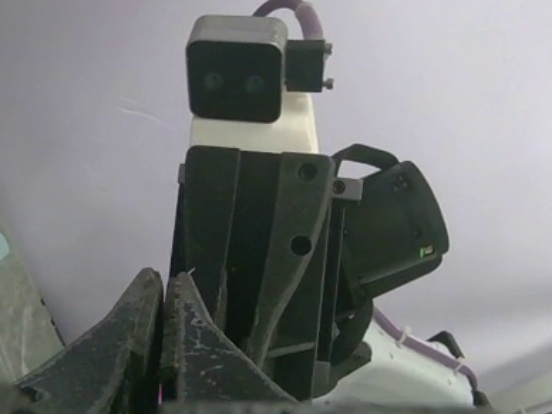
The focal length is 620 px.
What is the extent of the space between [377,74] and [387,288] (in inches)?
17.71

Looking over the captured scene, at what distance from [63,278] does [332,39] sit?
0.454 meters

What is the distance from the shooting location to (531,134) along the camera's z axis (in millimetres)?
806

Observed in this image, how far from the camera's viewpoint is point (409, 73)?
2.520 ft

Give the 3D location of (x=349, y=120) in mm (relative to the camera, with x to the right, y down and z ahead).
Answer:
(86, -106, 773)

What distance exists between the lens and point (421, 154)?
796mm

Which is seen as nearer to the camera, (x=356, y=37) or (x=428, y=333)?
(x=356, y=37)

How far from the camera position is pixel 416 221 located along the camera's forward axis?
33.3 centimetres

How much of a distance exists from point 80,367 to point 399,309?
2.563 feet

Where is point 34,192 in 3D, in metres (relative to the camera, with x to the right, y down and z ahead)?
(-0.312, -0.019, 0.761)

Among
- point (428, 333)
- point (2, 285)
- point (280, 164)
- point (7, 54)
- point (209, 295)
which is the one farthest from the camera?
point (428, 333)

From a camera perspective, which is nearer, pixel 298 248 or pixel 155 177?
pixel 298 248

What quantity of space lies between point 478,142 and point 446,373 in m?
0.379

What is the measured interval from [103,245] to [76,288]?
7.0 cm

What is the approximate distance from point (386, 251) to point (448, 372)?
0.222m

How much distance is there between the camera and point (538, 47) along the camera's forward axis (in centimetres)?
78.0

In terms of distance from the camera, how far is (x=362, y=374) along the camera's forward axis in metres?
0.438

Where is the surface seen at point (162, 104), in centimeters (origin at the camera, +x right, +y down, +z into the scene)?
(-14.1, -12.6, 74.7)

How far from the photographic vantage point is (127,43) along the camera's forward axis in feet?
2.409

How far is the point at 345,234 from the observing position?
33.2cm

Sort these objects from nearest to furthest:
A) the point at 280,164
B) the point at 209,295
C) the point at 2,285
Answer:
the point at 209,295 < the point at 280,164 < the point at 2,285

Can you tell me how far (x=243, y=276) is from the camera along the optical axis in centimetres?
23.9

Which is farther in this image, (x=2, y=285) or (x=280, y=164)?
(x=2, y=285)
